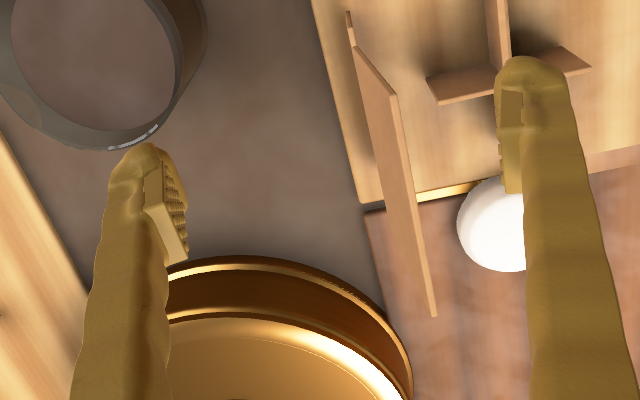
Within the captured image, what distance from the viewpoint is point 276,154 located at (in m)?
0.369

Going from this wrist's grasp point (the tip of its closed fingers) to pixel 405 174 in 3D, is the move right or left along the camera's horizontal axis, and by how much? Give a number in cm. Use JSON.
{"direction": "right", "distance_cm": 2.6}

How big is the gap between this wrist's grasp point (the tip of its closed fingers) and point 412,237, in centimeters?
6.5

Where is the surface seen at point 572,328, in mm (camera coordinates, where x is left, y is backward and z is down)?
(-34, -76, 17)

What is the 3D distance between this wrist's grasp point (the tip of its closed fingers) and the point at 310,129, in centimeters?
19.0

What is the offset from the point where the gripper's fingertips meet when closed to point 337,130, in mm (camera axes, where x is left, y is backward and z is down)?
(-8, -188, -26)

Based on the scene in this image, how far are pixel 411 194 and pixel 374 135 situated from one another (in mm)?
57

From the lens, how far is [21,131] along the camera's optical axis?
363 mm

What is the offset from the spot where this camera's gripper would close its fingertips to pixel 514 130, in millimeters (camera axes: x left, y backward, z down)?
(-41, 44, 3)

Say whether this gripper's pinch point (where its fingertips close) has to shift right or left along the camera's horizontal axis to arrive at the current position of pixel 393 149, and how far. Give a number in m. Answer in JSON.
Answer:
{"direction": "right", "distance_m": 0.023}

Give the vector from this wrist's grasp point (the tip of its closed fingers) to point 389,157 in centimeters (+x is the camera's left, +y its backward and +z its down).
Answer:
(-2.4, -4.8, 0.2)

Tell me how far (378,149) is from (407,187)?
5.4 cm

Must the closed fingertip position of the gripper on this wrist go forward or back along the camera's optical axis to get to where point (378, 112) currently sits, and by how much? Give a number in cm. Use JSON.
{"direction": "forward", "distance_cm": 4.4}

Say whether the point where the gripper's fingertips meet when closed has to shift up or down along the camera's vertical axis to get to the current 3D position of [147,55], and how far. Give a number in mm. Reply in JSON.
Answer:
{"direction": "up", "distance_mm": 53}

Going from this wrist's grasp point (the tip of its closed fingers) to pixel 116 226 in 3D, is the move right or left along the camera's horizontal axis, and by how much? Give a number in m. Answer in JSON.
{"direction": "left", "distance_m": 0.054}

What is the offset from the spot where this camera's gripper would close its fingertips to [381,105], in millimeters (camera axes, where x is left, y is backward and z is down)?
(-19, -31, -15)

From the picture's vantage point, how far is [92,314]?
106 mm

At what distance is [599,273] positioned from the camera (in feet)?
0.271

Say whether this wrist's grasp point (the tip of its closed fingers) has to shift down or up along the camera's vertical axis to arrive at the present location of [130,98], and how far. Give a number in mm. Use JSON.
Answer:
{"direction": "up", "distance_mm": 33}

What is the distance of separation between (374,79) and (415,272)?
0.085 metres
